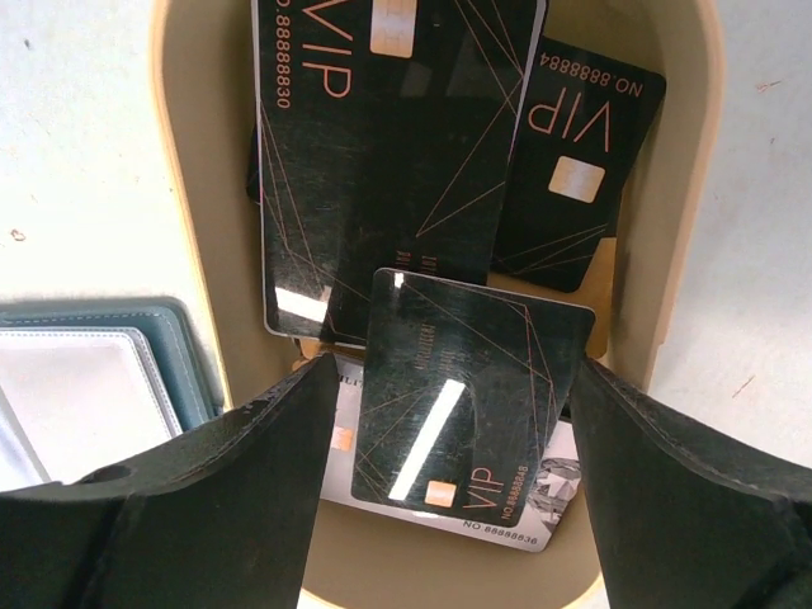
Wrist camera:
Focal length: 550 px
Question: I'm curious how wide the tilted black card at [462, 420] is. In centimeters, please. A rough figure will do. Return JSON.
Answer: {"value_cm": 5}

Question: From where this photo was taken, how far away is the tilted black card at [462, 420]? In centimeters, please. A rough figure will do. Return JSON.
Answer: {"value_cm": 15}

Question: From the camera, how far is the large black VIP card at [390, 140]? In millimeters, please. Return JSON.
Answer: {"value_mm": 116}

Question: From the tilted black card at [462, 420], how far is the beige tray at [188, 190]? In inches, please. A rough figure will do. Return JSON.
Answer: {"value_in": 3}

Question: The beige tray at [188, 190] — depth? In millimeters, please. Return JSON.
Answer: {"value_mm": 108}

